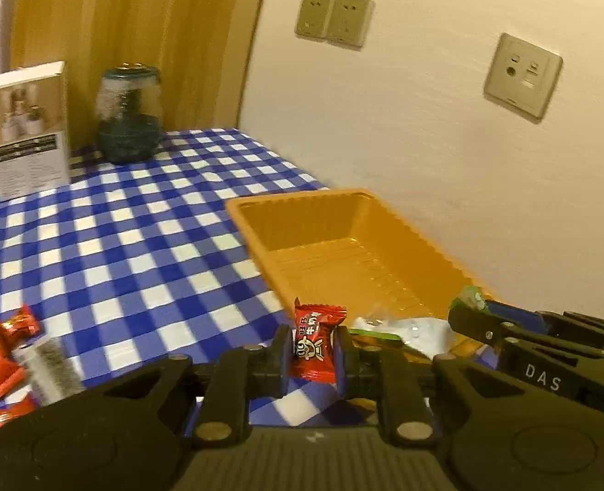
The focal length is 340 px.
est. distance the point at <526, 468> to the point at <433, 94> (meters): 0.469
the point at <526, 468> z distance from camera (meters): 0.040
the point at <321, 75> distance to camera (meters): 0.557
the point at <166, 397> camera distance (meters): 0.070
the point at <321, 75> to the point at <293, 485> straight line (meters): 0.615
depth to the point at <245, 206> (meters): 0.382
the point at <94, 24> vs the point at <293, 485> nearer camera: point at <293, 485>
